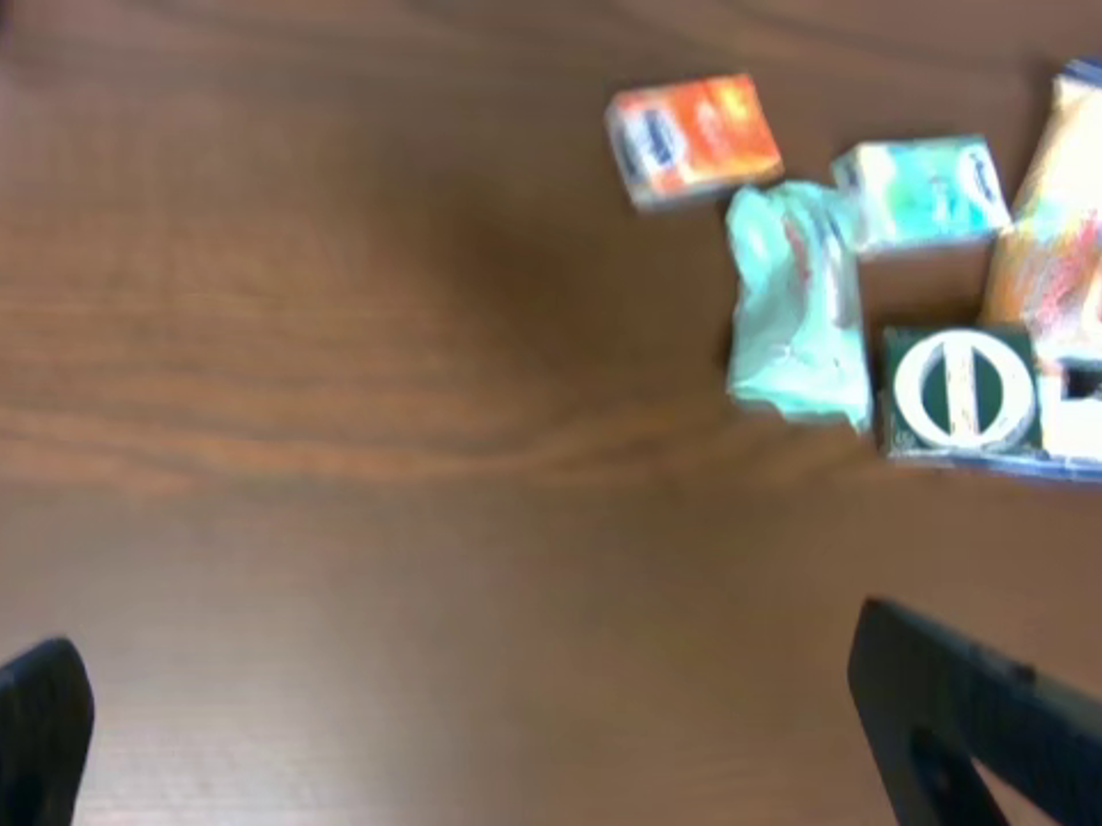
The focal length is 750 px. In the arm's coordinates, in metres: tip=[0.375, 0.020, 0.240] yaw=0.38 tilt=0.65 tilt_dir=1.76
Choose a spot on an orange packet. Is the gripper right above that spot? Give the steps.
Orange packet: at (687, 129)
Going straight down, the gripper lands at: (369, 600)
Offset right in the image ~ 0.149 m
Offset up in the image ~ 0.228 m
Image right, in the arm's axes = (cos(yaw), sin(yaw)) = (cos(0.38), sin(0.38)) = (0.929, 0.371)
Image up, in the arm's axes = (-sin(yaw), cos(yaw)) = (-0.371, 0.929)
Move = offset right * image right + offset up * image up = 0.149 * (0.929, 0.371) + 0.228 * (-0.371, 0.929) = (0.054, 0.267) m
New position = tip + move = (0.375, 0.020) + (0.054, 0.267) = (0.429, 0.287) m
Length of the move = sqrt(0.054**2 + 0.267**2) = 0.272 m
Lined up (within 0.02 m)? 0.272 >= 0.02, so no
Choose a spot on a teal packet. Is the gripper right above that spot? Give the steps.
Teal packet: at (800, 356)
Going straight down, the gripper lands at: (369, 600)
Offset right in the image ~ 0.196 m
Offset up in the image ~ 0.113 m
Image right, in the arm's axes = (cos(yaw), sin(yaw)) = (cos(0.38), sin(0.38)) = (0.929, 0.371)
Image up, in the arm's axes = (-sin(yaw), cos(yaw)) = (-0.371, 0.929)
Move = offset right * image right + offset up * image up = 0.196 * (0.929, 0.371) + 0.113 * (-0.371, 0.929) = (0.140, 0.178) m
New position = tip + move = (0.375, 0.020) + (0.140, 0.178) = (0.515, 0.198) m
Length of the move = sqrt(0.140**2 + 0.178**2) = 0.226 m
Lined up (within 0.02 m)? 0.226 >= 0.02, so no
